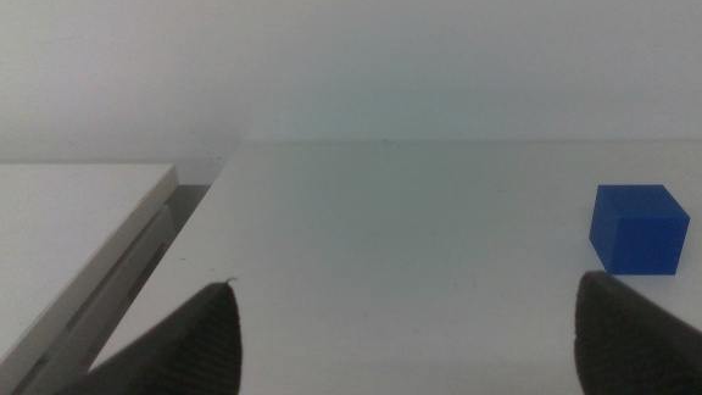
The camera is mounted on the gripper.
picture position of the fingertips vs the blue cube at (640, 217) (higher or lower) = lower
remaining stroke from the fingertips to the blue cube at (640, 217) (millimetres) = 253
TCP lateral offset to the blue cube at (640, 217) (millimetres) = right: 173
